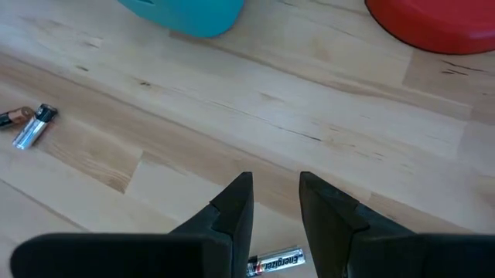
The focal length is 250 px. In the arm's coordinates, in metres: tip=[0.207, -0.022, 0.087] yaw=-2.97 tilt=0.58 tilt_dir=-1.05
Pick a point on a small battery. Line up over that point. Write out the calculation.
Small battery: pixel (288, 258)
Spot straight below the gripper: (290, 186)
Gap right in the picture ≈ -0.002 m
Gap up in the picture ≈ -0.052 m
Picture right, in the arm's axes = (cos(yaw), sin(yaw)) = (cos(-2.97), sin(-2.97)) = (-0.985, -0.171)
Picture up, in the arm's axes = (-sin(yaw), cos(yaw)) = (0.171, -0.985)
Move = gap right × picture right + gap up × picture up = -0.002 × (-0.985, -0.171) + (-0.052) × (0.171, -0.985) = (-0.007, 0.052) m
Goal = tip + move = (0.207, -0.022) + (-0.007, 0.052) = (0.200, 0.030) m
Distance to move = √((-0.007)² + 0.052²) = 0.052 m
Already lined up (within 0.02 m)? 0.052 ≥ 0.02, so no
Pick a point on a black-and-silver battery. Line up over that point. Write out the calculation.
Black-and-silver battery: pixel (47, 112)
Spot straight below the gripper: (290, 186)
Gap right in the picture ≈ -0.234 m
Gap up in the picture ≈ 0.072 m
Picture right, in the arm's axes = (cos(yaw), sin(yaw)) = (cos(-2.97), sin(-2.97)) = (-0.985, -0.171)
Picture up, in the arm's axes = (-sin(yaw), cos(yaw)) = (0.171, -0.985)
Move = gap right × picture right + gap up × picture up = -0.234 × (-0.985, -0.171) + 0.072 × (0.171, -0.985) = (0.243, -0.031) m
Goal = tip + move = (0.207, -0.022) + (0.243, -0.031) = (0.450, -0.053) m
Distance to move = √(0.243² + (-0.031)²) = 0.245 m
Already lined up (within 0.02 m)? 0.245 ≥ 0.02, so no
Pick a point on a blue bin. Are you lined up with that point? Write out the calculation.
Blue bin: pixel (202, 18)
Spot straight below the gripper: (290, 186)
Gap right in the picture ≈ -0.061 m
Gap up in the picture ≈ 0.128 m
Picture right, in the arm's axes = (cos(yaw), sin(yaw)) = (cos(-2.97), sin(-2.97)) = (-0.985, -0.171)
Picture up, in the arm's axes = (-sin(yaw), cos(yaw)) = (0.171, -0.985)
Move = gap right × picture right + gap up × picture up = -0.061 × (-0.985, -0.171) + 0.128 × (0.171, -0.985) = (0.082, -0.116) m
Goal = tip + move = (0.207, -0.022) + (0.082, -0.116) = (0.289, -0.138) m
Distance to move = √(0.082² + (-0.116)²) = 0.142 m
Lined up (within 0.02 m)? 0.142 ≥ 0.02, so no
